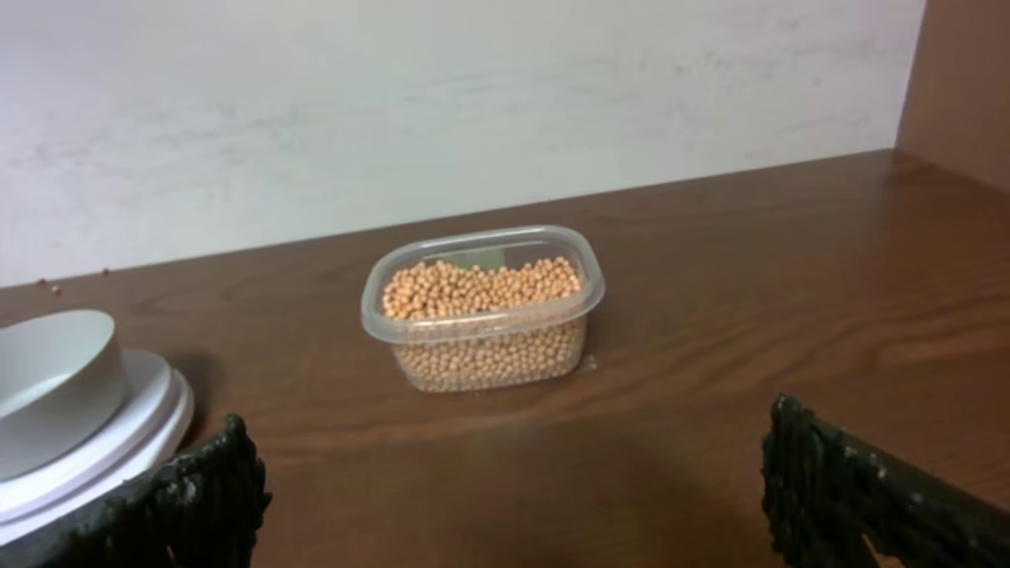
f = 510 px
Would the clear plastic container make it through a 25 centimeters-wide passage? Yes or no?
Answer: Yes.
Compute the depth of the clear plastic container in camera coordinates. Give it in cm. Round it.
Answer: Approximately 32 centimeters.
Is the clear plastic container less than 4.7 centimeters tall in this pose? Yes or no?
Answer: No.
